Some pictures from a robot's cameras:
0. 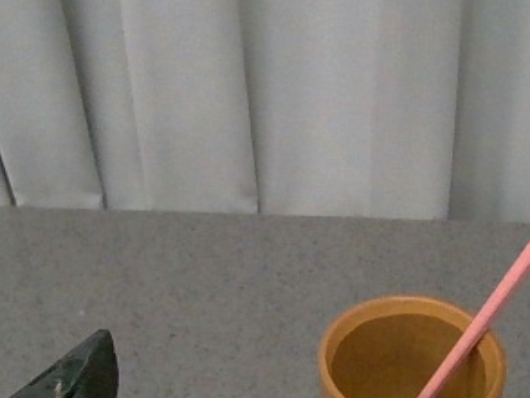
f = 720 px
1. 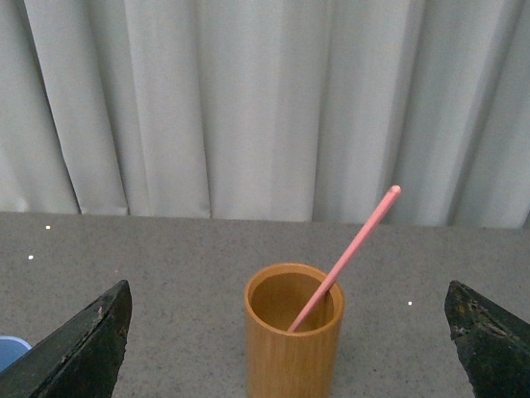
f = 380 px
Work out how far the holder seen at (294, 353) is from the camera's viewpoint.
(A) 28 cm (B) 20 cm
(A) 28 cm
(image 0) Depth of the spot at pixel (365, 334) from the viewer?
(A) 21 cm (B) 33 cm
(B) 33 cm
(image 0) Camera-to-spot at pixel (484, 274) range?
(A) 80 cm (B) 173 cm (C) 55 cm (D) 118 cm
(C) 55 cm
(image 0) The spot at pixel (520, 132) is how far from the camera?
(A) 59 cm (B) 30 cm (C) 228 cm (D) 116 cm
(A) 59 cm
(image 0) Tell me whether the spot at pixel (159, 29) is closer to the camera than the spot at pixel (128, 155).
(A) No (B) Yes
(B) Yes
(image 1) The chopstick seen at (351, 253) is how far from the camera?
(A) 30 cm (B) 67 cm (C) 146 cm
(A) 30 cm
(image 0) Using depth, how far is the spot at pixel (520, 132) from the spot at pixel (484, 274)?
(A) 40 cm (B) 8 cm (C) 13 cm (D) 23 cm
(C) 13 cm
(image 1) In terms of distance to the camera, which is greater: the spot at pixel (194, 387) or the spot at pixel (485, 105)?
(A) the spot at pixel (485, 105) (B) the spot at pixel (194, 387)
(A) the spot at pixel (485, 105)
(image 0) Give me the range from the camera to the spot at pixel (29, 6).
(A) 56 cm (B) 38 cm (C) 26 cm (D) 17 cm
(A) 56 cm
